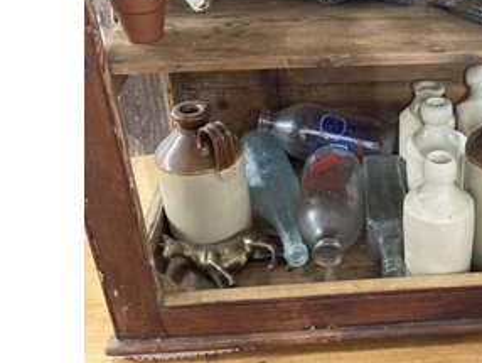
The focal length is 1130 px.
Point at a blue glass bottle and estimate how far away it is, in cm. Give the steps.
Position in the image: (275, 191)
Endpoints: (255, 130), (299, 265)
Size in the image = √((299 - 255)² + (265 - 130)²) = 142 px
Actual size ≈ 20.9 cm
Depth = focal length × actual size / size in the image = 1130 × 20.9 / 142 = 166.3 cm
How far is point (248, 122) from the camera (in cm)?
179.7
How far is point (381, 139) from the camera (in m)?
1.754
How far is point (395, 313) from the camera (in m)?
1.453
